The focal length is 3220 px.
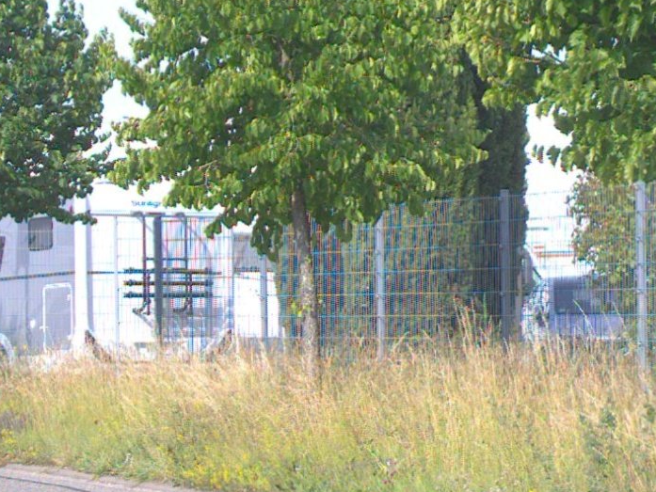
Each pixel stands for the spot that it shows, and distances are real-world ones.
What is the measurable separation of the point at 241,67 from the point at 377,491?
5.38 m

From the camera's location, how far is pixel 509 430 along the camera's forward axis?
18391 mm

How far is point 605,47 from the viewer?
1509 cm

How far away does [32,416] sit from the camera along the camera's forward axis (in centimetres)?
2784

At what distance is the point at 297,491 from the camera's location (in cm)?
2095

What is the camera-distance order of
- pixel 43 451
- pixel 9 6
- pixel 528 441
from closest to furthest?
pixel 528 441
pixel 43 451
pixel 9 6

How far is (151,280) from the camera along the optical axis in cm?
4077

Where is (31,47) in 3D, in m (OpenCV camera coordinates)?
(-2.85, -1.89, 31.02)

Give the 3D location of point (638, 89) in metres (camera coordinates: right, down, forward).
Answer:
(1.47, -0.73, 15.32)

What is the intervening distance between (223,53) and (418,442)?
5.29 m

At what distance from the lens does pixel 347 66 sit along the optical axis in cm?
2326

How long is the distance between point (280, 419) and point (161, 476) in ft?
4.18

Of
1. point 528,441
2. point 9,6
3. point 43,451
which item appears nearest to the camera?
point 528,441

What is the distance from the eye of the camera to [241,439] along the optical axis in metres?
23.3

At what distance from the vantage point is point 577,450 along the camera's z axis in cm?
1650

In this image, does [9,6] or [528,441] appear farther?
[9,6]

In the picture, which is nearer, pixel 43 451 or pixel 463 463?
pixel 463 463

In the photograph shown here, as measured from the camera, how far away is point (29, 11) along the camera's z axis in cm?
3053

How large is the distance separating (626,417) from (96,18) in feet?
53.7

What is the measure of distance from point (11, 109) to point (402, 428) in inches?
401

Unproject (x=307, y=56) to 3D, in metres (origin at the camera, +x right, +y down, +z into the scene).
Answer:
(-0.15, -1.40, 24.02)

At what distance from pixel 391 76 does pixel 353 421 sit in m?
3.01
